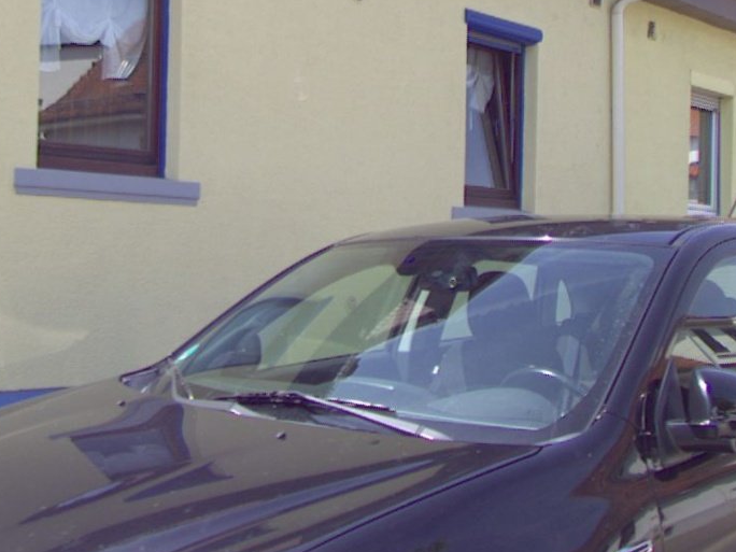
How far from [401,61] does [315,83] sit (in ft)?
2.79

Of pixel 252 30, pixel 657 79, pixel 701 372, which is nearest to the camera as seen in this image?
pixel 701 372

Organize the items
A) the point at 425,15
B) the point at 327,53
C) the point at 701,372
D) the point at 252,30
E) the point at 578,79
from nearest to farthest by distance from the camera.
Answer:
the point at 701,372 → the point at 252,30 → the point at 327,53 → the point at 425,15 → the point at 578,79

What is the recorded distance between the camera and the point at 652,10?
381 inches

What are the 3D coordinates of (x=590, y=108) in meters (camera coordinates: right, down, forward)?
(1.76, -1.31, 9.00)

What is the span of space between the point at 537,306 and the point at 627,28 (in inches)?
238

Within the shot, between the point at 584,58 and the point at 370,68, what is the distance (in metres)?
2.60

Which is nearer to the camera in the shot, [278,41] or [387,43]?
[278,41]

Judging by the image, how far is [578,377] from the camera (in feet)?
15.2

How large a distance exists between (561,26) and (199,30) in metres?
3.72

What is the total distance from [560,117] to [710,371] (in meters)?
4.65

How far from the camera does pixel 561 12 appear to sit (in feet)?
28.4

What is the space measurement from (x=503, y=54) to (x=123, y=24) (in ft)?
13.5

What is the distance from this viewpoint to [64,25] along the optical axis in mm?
5563

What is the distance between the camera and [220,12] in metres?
6.02

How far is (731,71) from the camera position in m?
10.8

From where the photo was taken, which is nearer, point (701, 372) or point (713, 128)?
point (701, 372)

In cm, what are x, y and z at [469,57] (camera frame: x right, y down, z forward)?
(70, -149, 773)

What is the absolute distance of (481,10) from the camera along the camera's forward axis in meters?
7.78

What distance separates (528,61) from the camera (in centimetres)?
849

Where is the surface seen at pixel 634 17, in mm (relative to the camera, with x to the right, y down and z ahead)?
(2225, -2116, 9465)

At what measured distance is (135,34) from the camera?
19.4 ft

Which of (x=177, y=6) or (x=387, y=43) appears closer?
(x=177, y=6)
